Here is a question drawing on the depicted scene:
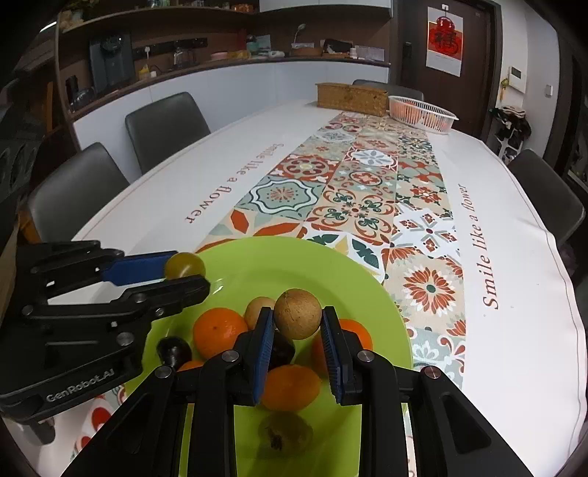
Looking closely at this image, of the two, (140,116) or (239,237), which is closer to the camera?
(239,237)

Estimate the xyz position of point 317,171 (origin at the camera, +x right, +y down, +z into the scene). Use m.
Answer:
(0.033, -0.132, 0.350)

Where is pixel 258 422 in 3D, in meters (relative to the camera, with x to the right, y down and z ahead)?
(-0.026, 0.115, 0.120)

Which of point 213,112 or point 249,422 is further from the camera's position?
point 213,112

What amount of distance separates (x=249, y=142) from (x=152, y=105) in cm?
67.1

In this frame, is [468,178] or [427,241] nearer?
[427,241]

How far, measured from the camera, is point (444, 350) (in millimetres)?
150

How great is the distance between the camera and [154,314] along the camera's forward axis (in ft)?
0.294

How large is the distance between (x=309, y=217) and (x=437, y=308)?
0.575 feet

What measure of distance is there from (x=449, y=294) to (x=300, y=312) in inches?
6.72

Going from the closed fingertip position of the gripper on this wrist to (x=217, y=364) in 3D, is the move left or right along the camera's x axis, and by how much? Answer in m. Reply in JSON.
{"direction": "left", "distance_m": 0.030}

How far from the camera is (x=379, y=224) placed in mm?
257

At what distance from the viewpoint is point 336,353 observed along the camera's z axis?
0.082 metres

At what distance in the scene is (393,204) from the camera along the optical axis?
0.287 meters

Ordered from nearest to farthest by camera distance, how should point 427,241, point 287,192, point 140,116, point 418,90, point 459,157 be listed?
point 427,241
point 287,192
point 459,157
point 140,116
point 418,90

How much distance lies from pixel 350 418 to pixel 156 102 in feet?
3.762

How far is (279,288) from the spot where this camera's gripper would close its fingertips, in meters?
0.066

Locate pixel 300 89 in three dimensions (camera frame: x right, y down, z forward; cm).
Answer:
(2.3, -132.0, 148.3)

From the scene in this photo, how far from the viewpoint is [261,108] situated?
1437 mm

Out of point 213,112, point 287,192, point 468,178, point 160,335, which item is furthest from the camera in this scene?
point 213,112

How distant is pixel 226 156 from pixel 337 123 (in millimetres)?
342

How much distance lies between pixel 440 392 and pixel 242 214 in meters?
0.270

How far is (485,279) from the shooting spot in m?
0.196

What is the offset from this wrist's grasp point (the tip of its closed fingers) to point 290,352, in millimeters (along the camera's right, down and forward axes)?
(-6, 30, 11)

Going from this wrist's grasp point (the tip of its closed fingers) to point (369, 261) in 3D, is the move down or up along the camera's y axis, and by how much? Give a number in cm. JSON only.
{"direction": "up", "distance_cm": 2.8}

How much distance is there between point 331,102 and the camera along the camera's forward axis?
0.698 m

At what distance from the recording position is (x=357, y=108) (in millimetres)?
672
